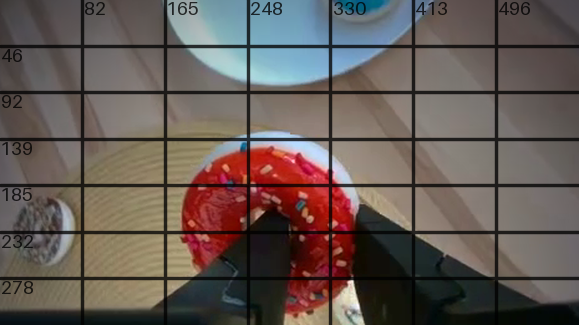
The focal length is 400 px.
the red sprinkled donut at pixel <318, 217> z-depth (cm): 9.4
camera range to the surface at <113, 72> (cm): 30.7
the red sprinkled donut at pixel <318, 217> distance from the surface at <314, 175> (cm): 1.0
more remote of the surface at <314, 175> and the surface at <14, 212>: surface at <14, 212>
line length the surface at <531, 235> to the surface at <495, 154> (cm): 4.4
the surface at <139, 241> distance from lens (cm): 27.8
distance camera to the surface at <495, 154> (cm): 21.1
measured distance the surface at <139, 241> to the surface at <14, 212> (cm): 12.8
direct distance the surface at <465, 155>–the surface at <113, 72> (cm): 25.4
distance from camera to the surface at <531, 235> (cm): 20.1
